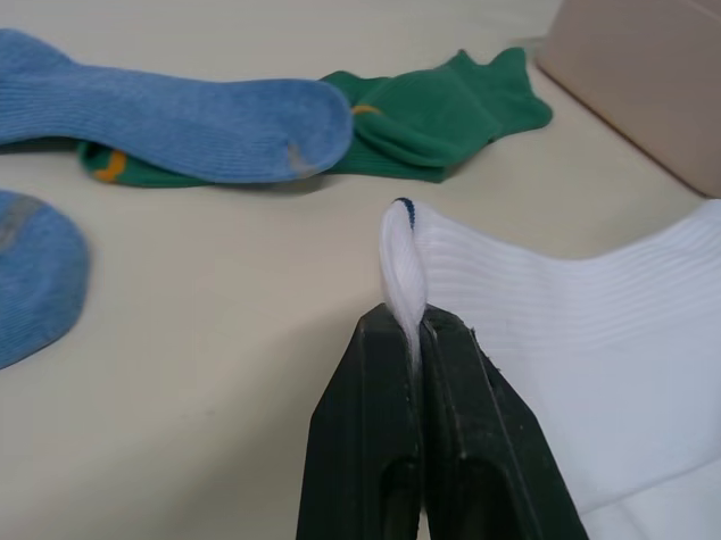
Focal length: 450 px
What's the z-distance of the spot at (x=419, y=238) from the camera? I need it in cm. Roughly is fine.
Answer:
11cm
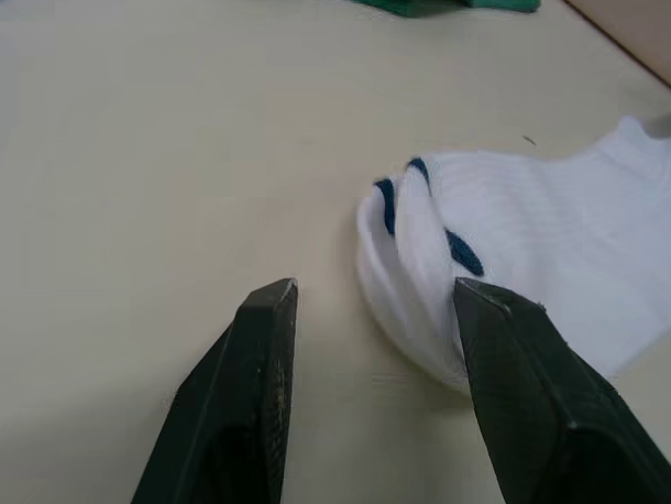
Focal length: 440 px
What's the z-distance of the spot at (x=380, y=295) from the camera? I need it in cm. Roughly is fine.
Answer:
10cm
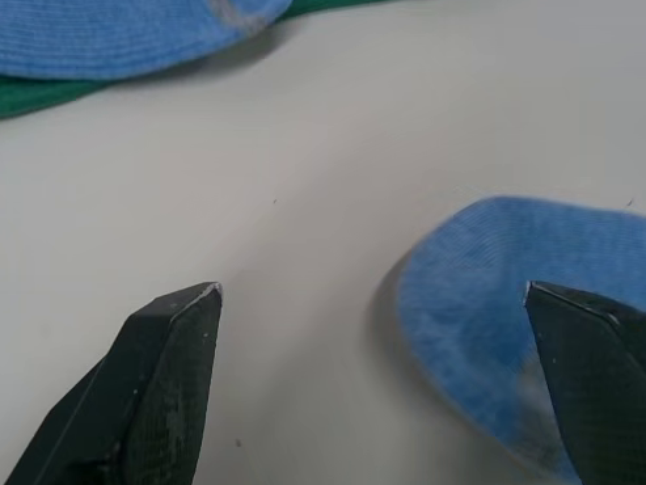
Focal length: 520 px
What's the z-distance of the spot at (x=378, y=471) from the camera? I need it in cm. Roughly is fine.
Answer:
11cm
